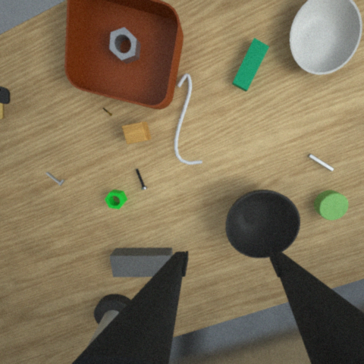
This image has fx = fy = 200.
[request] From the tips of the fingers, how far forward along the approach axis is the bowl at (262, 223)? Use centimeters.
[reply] 26.0cm more.
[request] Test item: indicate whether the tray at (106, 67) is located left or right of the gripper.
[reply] For the tray at (106, 67), it's left.
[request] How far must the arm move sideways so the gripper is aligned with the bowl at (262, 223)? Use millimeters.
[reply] Just about 92mm to the right.
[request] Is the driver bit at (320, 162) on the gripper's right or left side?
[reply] Hmm, right.
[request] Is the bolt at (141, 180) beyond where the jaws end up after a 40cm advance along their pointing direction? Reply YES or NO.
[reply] NO
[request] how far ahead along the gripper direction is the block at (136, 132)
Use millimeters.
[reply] 225mm.
